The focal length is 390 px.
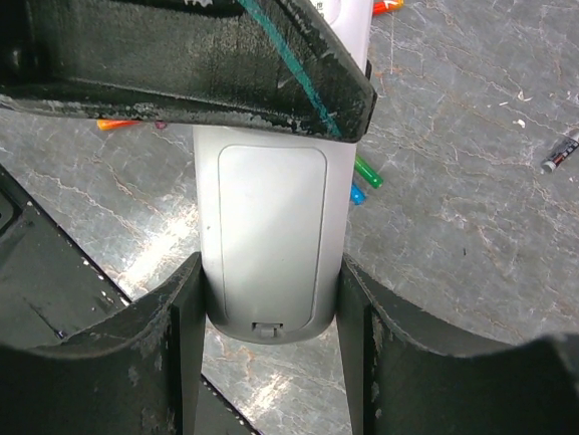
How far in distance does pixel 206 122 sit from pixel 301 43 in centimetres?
2.6

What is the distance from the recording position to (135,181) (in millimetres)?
345

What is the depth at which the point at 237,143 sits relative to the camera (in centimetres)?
9.8

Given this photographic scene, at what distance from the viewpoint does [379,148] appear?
0.348m

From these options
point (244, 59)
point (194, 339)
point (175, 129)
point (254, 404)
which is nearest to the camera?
point (244, 59)

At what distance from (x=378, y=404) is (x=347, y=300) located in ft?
0.113

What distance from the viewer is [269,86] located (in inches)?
3.25

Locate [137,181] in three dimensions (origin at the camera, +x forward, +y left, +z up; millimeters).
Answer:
(345, 135, 32)

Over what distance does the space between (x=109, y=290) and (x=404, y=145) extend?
28.8 centimetres

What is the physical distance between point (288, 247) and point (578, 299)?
0.337 metres

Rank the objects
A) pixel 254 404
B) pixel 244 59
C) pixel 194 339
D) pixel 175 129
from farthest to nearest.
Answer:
1. pixel 175 129
2. pixel 254 404
3. pixel 194 339
4. pixel 244 59

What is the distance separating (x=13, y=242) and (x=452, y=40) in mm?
433

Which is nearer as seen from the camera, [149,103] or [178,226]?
[149,103]

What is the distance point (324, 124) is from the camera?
8.6 centimetres

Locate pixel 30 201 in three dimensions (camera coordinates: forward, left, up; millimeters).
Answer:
(342, 232, 14)

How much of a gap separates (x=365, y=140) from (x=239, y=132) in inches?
10.58

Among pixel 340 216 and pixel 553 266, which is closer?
pixel 340 216

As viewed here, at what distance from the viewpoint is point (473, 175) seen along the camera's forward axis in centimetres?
34.6

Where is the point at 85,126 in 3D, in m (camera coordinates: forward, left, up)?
(0.349, 0.186, 0.083)

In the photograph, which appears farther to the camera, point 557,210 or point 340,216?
point 557,210

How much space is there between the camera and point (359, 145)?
34.8 cm

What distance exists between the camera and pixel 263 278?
0.117 m

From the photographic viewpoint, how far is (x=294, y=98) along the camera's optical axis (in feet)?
0.274
